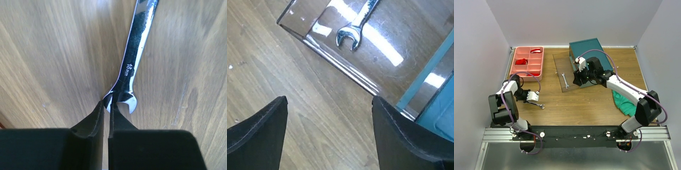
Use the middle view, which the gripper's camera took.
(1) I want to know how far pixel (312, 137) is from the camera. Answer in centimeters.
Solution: ~31.2 cm
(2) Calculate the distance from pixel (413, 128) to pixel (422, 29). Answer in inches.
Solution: ~8.7 in
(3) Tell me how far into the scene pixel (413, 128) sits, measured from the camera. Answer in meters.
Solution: ~0.095 m
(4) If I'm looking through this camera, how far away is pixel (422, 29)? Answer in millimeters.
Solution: ~288 mm
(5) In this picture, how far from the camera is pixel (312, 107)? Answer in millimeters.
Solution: ~312 mm
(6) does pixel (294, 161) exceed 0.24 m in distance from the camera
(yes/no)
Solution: Yes
